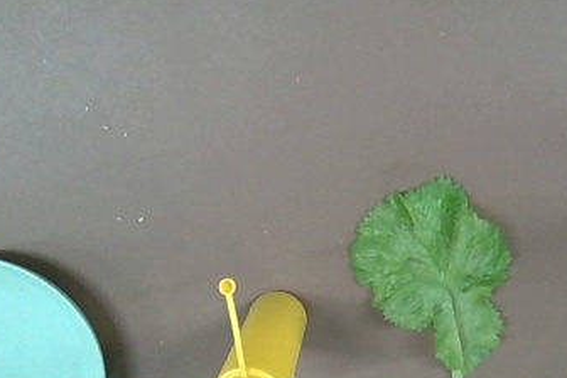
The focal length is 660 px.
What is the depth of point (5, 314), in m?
0.539
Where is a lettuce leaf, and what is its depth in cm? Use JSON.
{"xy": [432, 260], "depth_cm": 51.5}
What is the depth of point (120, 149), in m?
0.512
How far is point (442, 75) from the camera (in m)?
0.495
